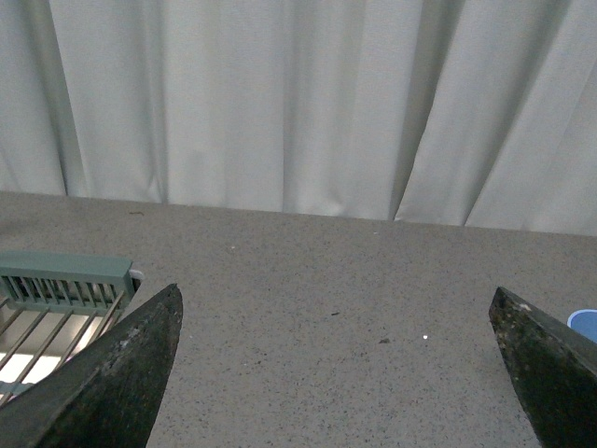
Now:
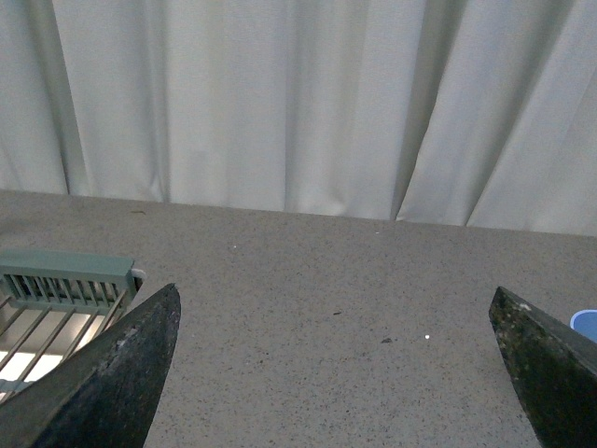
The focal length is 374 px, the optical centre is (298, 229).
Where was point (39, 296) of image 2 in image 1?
[37, 297]
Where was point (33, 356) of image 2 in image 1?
[31, 357]
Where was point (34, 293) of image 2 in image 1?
[33, 294]
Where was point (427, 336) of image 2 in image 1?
[425, 336]
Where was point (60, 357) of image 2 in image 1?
[58, 359]
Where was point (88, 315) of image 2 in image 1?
[86, 317]
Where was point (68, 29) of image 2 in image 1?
[65, 30]
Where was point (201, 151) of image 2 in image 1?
[199, 152]
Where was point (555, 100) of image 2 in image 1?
[552, 100]
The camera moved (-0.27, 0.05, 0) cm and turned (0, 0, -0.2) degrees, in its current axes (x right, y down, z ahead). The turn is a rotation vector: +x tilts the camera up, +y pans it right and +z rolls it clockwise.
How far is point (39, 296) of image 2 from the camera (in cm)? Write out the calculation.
Same point in image 1: (37, 297)
Lens distortion: small
Corrected for the turn = (37, 297) rotated by (0, 0, 0.2) degrees = (37, 296)
Parallax in x = 37 - 39 = -2 px, too small to triangulate
Depth ≈ 51.1 cm
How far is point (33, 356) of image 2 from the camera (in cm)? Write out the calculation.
Same point in image 1: (31, 357)
Lens distortion: small
Corrected for the turn = (31, 357) rotated by (0, 0, 0.2) degrees = (31, 356)
Parallax in x = 31 - 33 = -2 px, too small to triangulate
Depth ≈ 44.5 cm
